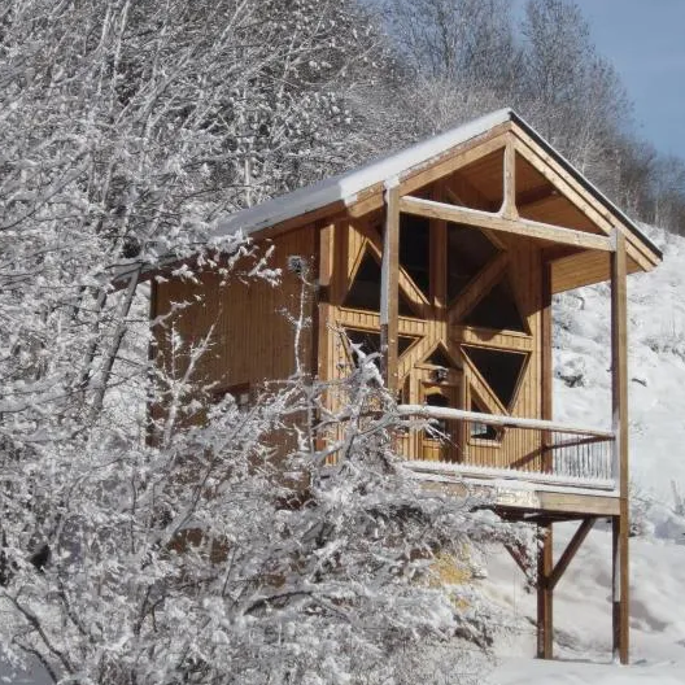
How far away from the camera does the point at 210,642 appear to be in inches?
342

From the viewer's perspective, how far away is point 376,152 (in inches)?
1242

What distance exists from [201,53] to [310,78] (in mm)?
8349

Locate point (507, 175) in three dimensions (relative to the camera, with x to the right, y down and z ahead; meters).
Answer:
(1.99, -2.01, 16.22)

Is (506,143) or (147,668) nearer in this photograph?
(147,668)

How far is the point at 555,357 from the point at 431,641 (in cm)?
1858

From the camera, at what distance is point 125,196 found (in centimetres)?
1702

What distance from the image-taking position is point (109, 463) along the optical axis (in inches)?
379

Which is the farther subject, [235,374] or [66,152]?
[235,374]

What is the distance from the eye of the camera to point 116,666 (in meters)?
9.08

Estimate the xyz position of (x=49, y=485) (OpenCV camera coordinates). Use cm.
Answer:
(-207, 101, 958)

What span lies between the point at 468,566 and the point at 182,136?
6.19 meters

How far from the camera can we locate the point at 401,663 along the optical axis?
9.89m

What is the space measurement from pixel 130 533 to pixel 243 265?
7.96 meters

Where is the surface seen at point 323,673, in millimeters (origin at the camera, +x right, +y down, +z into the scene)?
(-122, 2146, 8762)

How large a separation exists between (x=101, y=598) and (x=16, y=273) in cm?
247

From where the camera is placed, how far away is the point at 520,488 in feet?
50.4

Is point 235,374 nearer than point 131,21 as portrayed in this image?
Yes

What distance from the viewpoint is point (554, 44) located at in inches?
1890

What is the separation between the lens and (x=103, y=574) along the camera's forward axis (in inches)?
357

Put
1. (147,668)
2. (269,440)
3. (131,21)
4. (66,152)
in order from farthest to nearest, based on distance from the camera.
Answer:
1. (131,21)
2. (269,440)
3. (66,152)
4. (147,668)

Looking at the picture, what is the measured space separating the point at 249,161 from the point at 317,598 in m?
19.5

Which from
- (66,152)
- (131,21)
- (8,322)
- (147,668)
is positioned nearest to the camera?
(147,668)
